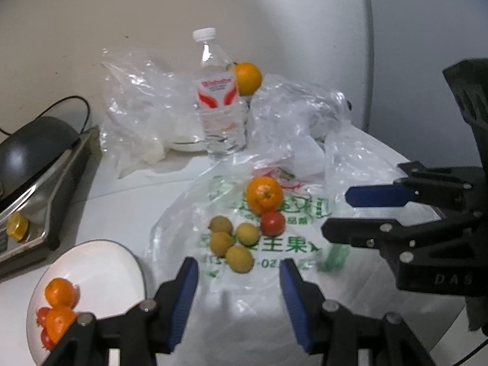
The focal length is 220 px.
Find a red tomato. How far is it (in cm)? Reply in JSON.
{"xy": [271, 221], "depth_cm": 23.1}
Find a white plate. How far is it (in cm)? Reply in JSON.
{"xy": [106, 272], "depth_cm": 21.3}
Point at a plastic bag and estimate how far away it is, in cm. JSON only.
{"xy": [150, 103], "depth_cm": 27.4}
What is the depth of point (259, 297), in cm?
18.9
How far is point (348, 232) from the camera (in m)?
0.126
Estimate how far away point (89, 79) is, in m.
0.418
